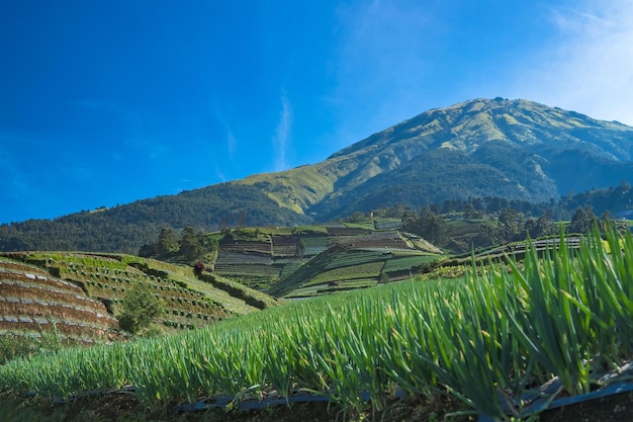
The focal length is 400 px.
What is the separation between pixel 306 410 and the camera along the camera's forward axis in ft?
9.45

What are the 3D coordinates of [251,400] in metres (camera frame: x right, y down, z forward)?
(-0.54, 1.56, 3.30)

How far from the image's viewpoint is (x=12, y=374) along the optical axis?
27.0ft

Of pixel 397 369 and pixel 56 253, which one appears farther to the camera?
pixel 56 253

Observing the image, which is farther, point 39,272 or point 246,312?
point 246,312

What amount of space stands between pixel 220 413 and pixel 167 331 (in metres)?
29.3

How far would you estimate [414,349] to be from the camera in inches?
80.9

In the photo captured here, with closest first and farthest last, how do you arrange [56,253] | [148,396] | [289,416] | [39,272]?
[289,416]
[148,396]
[39,272]
[56,253]

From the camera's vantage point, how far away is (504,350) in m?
1.63

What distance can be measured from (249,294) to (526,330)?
48.4 m

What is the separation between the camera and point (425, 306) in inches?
93.7

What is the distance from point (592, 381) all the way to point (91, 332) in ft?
90.7

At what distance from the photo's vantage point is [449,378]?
1757 millimetres

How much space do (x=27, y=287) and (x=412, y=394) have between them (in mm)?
31906

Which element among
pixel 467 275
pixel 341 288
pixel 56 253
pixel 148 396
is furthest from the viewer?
pixel 341 288

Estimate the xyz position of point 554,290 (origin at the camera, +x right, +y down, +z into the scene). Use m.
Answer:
(0.92, 0.31, 1.54)

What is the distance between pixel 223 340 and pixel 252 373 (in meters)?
1.30

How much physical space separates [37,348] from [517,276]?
20085 millimetres

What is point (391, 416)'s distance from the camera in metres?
2.27

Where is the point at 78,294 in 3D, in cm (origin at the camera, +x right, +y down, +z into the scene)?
(-1766, 622, 2975)

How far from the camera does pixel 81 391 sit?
5781mm

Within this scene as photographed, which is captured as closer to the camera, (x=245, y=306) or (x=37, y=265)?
(x=37, y=265)

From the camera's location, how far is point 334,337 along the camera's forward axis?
2977 mm
